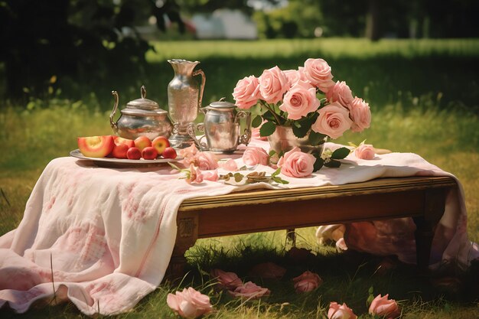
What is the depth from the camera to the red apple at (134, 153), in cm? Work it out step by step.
Edges: (126, 153), (141, 153)
True size parallel to the image plane ≈ 7.8 cm
Size in pixels = 141 − 126 = 15 px
Focal length ≈ 780 px
Depth = focal length × true size / size in pixels = 780 × 7.8 / 15 = 405.6 cm
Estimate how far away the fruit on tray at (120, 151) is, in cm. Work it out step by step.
Edges: (112, 150), (127, 150)
True size parallel to the image plane ≈ 7.9 cm
Size in pixels = 127 − 112 = 15 px
Depth = focal length × true size / size in pixels = 780 × 7.9 / 15 = 410.8 cm
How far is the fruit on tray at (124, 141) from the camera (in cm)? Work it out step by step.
Edges: (113, 140), (134, 144)
True size parallel to the image plane ≈ 10.9 cm
Size in pixels = √((134 − 113)² + (144 − 140)²) = 21 px
Depth = focal length × true size / size in pixels = 780 × 10.9 / 21 = 404.9 cm
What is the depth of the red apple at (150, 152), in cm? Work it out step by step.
Edges: (141, 153), (158, 153)
True size parallel to the image plane ≈ 8.4 cm
Size in pixels = 158 − 141 = 17 px
Depth = focal length × true size / size in pixels = 780 × 8.4 / 17 = 385.4 cm
